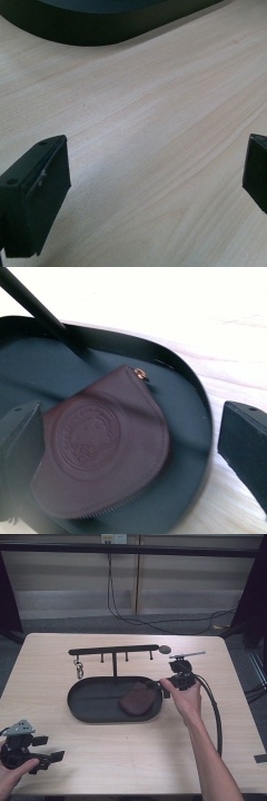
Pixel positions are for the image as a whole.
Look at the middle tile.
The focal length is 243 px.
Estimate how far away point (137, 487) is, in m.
0.14
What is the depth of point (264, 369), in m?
0.17
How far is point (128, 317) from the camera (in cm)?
23.5
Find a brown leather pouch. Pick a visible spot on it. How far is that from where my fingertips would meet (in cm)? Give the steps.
Where the fingertips would meet: at (128, 414), depth: about 11.2 cm
Brown leather pouch: at (106, 447), depth: about 16.0 cm
Forward = object depth - fingertip depth = 16.0 - 11.2 = 4.8 cm
Right of the fingertips: about -1.1 cm
Down from the fingertips: about 2.5 cm
Straight-line distance = sqrt(forward^2 + right^2 + down^2) = sqrt(4.8^2 + (-1.1)^2 + 2.5^2) = 5.5 cm
